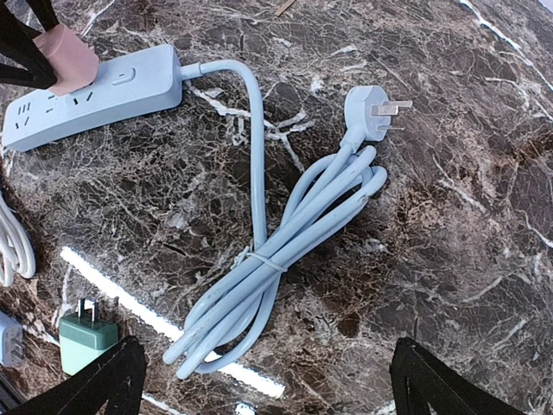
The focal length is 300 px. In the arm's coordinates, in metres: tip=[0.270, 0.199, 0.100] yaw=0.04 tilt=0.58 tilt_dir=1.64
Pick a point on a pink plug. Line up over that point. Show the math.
Pink plug: at (73, 62)
Where the gripper would land: (273, 311)
Offset right in the image ≈ -0.123 m
Offset up in the image ≈ 0.151 m
Image right, in the arm's axes = (cos(yaw), sin(yaw)) = (cos(0.04), sin(0.04)) = (0.999, 0.040)
Image up, in the arm's axes = (-sin(yaw), cos(yaw)) = (-0.040, 0.999)
Move = offset right × image right + offset up × image up = -0.123 × (0.999, 0.040) + 0.151 × (-0.040, 0.999) = (-0.129, 0.146) m
Goal = tip + move = (0.270, 0.199) + (-0.129, 0.146) = (0.141, 0.345) m
Length of the move = √((-0.129)² + 0.146²) = 0.195 m
Lined up to begin with (within 0.02 m)? 0.195 ≥ 0.02, so no
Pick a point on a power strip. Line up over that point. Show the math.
Power strip: at (136, 84)
Where the gripper would land: (273, 311)
Offset right in the image ≈ -0.091 m
Offset up in the image ≈ 0.148 m
Image right, in the arm's axes = (cos(yaw), sin(yaw)) = (cos(0.04), sin(0.04)) = (0.999, 0.040)
Image up, in the arm's axes = (-sin(yaw), cos(yaw)) = (-0.040, 0.999)
Move = offset right × image right + offset up × image up = -0.091 × (0.999, 0.040) + 0.148 × (-0.040, 0.999) = (-0.097, 0.144) m
Goal = tip + move = (0.270, 0.199) + (-0.097, 0.144) = (0.173, 0.343) m
Length of the move = √((-0.097)² + 0.144²) = 0.174 m
Lined up to begin with (within 0.02 m)? 0.174 ≥ 0.02, so no
